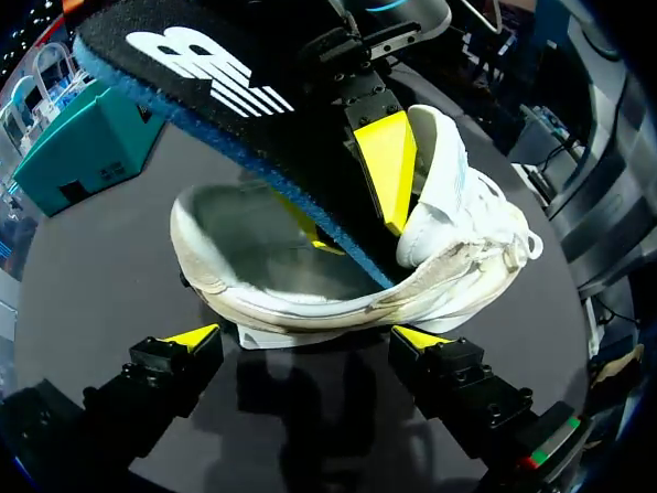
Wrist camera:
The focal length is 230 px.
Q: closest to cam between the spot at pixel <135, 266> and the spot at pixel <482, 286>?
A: The spot at pixel <482, 286>.
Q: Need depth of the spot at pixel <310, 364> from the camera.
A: ~157 millimetres.
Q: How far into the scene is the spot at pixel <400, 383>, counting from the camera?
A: ~152 millimetres.
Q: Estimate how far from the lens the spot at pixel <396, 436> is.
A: ~130 millimetres.
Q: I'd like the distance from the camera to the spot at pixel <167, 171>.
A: ~247 millimetres.
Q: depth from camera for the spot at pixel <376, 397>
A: ~146 millimetres.
